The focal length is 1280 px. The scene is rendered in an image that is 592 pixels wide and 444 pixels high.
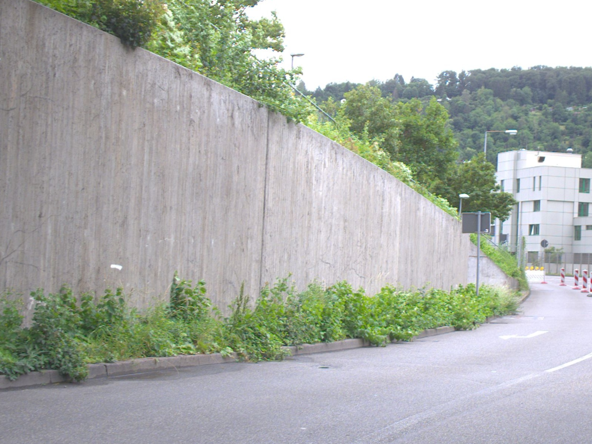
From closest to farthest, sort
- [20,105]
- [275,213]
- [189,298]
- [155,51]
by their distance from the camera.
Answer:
[20,105]
[155,51]
[189,298]
[275,213]

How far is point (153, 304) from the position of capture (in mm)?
16524

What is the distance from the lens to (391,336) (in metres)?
20.6

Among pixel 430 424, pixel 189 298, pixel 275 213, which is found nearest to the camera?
pixel 430 424

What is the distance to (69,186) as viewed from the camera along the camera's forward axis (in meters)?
14.6

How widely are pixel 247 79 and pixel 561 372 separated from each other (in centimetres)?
700

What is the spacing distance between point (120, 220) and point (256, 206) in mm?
4056

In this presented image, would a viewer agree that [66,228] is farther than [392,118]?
No

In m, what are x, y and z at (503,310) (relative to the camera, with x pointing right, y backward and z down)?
(6.05, -37.23, 2.56)

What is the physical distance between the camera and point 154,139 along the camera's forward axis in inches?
645

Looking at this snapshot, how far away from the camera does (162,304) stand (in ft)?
54.3

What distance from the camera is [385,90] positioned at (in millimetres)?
51713

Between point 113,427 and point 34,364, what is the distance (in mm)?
2595

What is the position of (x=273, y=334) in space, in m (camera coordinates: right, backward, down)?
(-0.29, -16.54, 1.45)

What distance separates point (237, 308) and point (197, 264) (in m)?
1.55

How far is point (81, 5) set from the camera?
15.3 metres

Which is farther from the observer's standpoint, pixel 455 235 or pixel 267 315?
pixel 455 235

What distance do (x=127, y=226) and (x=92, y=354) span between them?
11.9 feet

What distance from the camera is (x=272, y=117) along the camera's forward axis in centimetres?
1991

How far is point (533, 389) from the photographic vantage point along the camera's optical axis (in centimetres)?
1350

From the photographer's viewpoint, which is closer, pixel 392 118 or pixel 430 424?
pixel 430 424

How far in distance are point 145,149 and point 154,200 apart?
0.72m

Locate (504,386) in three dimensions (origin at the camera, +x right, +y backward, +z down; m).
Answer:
(2.26, -13.84, 1.77)
